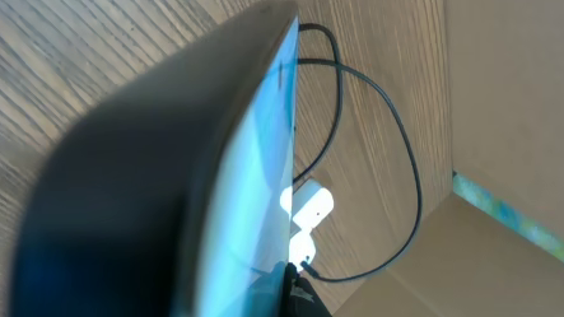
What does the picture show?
A large, blurry dark object with a light blue face is close to the camera, above a wood-grain surface with a black cable and a white object, beside plain brown panels.
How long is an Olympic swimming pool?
50 metres
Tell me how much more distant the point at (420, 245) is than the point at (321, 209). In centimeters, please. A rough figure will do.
33 cm.
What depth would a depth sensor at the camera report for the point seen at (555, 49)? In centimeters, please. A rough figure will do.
46 cm.
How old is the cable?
Can't tell from the photo.
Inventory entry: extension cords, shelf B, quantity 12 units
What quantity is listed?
The listed quantity is 12 units.
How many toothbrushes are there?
None are visible.
